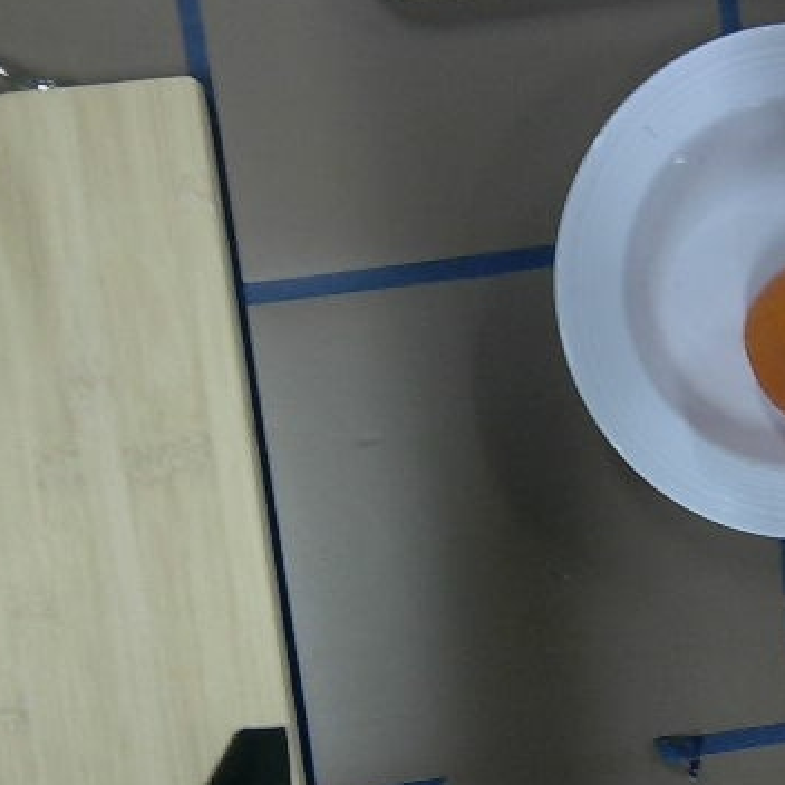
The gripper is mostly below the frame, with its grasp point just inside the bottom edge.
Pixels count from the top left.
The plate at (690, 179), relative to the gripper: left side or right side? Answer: right
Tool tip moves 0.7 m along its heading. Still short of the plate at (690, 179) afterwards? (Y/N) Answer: N.
